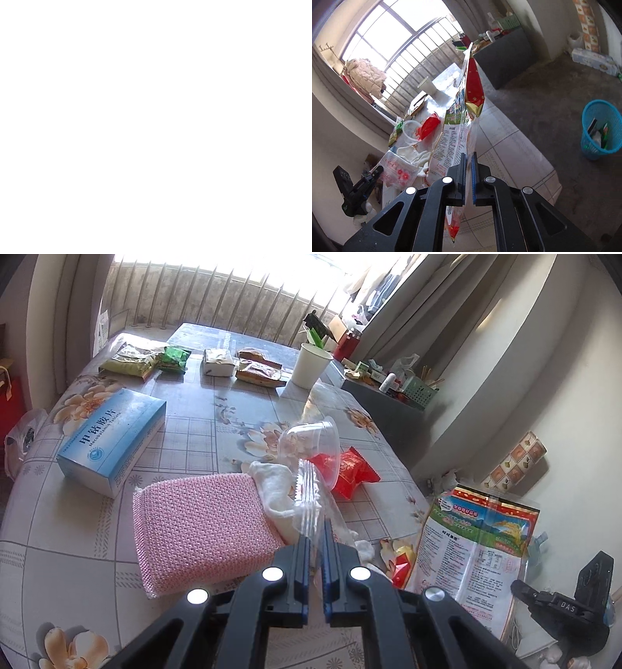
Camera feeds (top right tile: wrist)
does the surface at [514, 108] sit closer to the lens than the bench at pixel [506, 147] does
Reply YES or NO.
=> NO
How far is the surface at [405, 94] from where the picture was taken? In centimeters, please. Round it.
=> 214 centimeters
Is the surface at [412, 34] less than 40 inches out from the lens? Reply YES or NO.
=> NO
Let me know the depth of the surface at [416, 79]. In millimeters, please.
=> 2008 millimeters
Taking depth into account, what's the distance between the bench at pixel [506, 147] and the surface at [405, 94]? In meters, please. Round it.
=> 2.48 meters
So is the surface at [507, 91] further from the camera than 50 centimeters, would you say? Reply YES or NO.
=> YES
